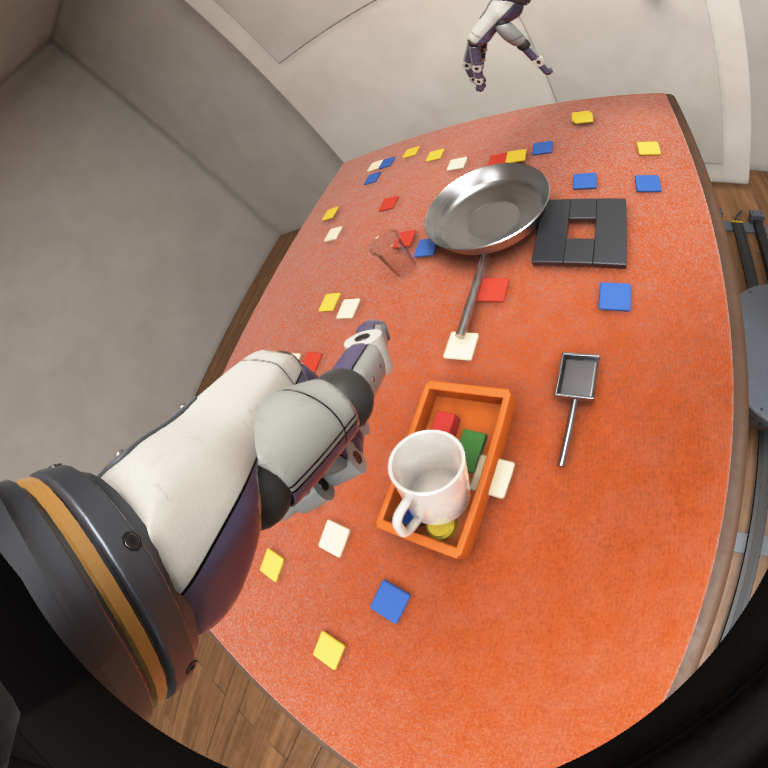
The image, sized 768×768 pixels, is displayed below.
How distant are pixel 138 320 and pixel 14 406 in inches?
45.43

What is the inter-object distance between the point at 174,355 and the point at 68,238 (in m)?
1.258

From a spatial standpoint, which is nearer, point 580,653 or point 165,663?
point 165,663

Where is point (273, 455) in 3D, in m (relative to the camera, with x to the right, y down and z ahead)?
(-0.029, 0.019, 0.094)

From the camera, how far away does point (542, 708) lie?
0.947 ft

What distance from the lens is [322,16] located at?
3.482 ft

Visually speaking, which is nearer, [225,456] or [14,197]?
[225,456]

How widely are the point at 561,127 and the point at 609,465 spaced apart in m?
0.802

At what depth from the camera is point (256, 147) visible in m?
2.199

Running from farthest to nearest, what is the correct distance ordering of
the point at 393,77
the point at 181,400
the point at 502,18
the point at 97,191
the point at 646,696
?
the point at 181,400 > the point at 97,191 > the point at 393,77 > the point at 502,18 > the point at 646,696

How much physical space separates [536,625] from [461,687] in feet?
0.415

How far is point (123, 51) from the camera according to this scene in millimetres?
1364

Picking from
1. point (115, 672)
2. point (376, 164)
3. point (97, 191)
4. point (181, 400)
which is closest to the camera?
point (115, 672)

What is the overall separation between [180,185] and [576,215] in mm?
3010

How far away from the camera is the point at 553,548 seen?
382mm

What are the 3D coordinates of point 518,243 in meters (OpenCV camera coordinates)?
(0.243, -0.254, 0.614)

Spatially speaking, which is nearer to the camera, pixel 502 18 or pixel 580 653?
pixel 580 653

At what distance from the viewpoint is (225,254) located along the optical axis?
284.2 centimetres

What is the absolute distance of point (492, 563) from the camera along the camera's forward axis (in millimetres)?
415

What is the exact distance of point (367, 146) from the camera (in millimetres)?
1810

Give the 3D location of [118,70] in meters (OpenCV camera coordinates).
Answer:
(-1.935, -2.285, 1.526)

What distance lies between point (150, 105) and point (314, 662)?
11.029 ft

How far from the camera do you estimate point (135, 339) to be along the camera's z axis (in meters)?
2.345
